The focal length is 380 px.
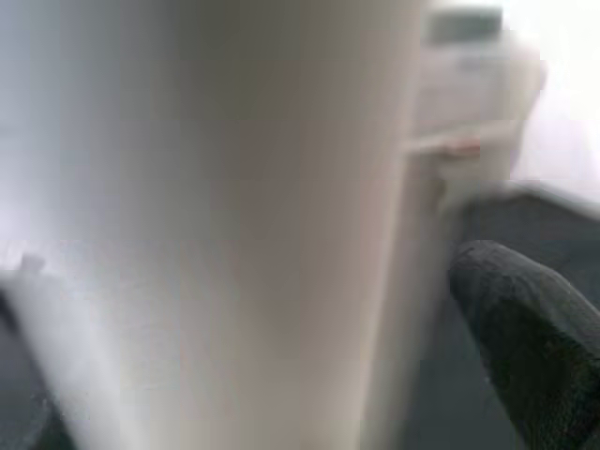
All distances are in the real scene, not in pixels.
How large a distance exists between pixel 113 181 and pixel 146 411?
0.04 m

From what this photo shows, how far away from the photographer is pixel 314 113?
6.7cm

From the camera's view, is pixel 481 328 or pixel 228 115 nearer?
pixel 228 115

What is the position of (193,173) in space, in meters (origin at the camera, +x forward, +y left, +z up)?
(0.052, 0.015, 0.007)

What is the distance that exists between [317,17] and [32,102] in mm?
79

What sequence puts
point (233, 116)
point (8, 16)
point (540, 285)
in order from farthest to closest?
point (8, 16)
point (540, 285)
point (233, 116)

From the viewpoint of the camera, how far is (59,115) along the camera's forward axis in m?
0.08

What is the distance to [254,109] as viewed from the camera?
53 mm

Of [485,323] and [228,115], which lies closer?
[228,115]

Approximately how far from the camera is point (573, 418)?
6.1cm

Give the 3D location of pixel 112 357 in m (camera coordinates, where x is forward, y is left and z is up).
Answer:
(0.064, 0.032, -0.023)

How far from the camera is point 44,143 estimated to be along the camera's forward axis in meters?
0.10

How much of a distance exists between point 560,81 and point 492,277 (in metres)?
0.62

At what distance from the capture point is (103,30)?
0.203 feet

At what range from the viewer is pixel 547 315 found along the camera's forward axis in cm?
6.7

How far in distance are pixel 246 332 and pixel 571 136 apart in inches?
26.12

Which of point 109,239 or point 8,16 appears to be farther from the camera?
point 8,16

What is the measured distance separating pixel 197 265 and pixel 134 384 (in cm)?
2.6

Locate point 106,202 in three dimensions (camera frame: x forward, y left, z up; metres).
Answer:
(0.068, 0.035, 0.003)

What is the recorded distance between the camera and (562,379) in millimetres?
62

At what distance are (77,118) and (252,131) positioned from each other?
0.149 feet

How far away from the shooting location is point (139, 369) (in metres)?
0.06

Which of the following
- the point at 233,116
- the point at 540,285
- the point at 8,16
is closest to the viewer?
the point at 233,116
